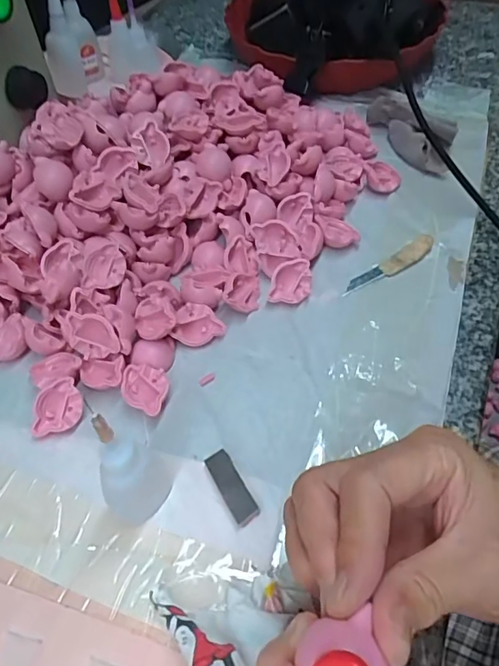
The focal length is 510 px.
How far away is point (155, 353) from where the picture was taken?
0.332 m

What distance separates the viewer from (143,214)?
1.181 feet

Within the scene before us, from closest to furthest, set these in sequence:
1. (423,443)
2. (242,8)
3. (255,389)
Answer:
(423,443) < (255,389) < (242,8)

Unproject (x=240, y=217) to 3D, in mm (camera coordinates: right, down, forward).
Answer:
(-7, -90, 397)

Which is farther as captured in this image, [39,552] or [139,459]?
[39,552]

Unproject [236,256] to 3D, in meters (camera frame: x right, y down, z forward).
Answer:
(-0.010, -0.057, 0.382)

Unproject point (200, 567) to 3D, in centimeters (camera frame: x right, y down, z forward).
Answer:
(-2.5, 12.0, 26.1)

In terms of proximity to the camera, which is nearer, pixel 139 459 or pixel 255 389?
pixel 139 459

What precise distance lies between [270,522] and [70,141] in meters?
0.294

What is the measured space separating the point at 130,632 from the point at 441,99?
562mm

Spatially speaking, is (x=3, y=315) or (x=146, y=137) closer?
(x=3, y=315)

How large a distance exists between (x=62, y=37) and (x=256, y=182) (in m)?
0.292

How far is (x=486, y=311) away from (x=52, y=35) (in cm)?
49.7

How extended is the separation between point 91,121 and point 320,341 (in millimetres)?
238

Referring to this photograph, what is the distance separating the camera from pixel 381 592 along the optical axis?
0.166 meters

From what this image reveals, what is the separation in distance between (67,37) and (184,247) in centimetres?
31.6

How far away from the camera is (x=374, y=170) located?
428mm

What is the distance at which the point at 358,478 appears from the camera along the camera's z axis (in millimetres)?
185

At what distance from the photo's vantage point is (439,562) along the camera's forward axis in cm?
17.7

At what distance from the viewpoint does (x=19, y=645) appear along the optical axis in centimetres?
24.6

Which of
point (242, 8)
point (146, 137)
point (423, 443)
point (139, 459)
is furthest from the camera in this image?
point (242, 8)

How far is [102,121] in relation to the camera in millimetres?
386

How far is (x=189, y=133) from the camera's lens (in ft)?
1.321
